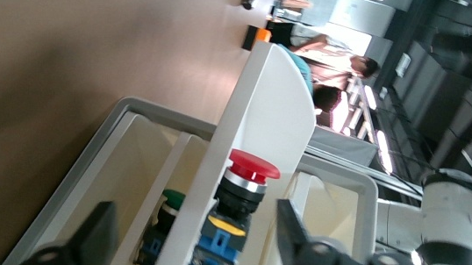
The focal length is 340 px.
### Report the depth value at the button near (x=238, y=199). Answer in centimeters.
21 cm.

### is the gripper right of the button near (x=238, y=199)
Nope.

